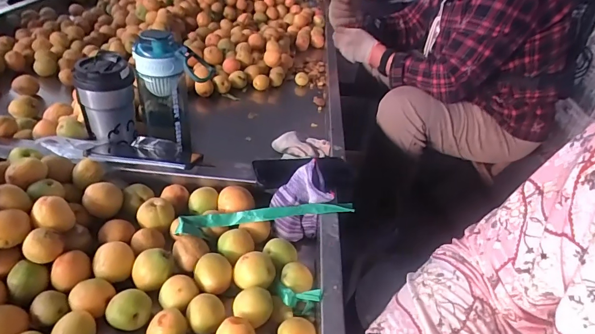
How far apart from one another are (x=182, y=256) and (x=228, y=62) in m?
0.684

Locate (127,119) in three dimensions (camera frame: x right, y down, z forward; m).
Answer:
(-0.291, -0.082, 0.638)

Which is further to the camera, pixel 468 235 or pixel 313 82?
pixel 313 82

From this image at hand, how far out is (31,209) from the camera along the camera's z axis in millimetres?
483

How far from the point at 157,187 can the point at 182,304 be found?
23.4 centimetres

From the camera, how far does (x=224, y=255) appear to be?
50.3 cm

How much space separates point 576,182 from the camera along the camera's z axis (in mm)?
248

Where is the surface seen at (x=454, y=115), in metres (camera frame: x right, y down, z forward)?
(0.401, -0.133, 0.956)

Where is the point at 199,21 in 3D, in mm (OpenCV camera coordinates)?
(-329, -491, 1261)

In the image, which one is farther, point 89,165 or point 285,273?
point 89,165

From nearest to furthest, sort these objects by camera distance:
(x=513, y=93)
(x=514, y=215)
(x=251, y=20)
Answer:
(x=514, y=215) < (x=513, y=93) < (x=251, y=20)

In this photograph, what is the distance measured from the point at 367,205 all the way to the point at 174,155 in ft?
2.180

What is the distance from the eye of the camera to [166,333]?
40.8cm

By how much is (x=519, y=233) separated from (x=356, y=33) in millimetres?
865

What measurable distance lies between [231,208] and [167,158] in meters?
0.170

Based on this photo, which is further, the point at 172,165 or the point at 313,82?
the point at 313,82

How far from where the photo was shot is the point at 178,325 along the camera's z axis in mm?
419

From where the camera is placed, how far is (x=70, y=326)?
0.394 m

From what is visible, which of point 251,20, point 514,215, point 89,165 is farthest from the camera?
point 251,20

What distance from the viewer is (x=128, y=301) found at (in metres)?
0.424

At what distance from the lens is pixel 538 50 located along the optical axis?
913mm

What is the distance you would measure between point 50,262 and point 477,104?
955mm

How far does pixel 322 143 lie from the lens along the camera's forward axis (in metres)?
0.746
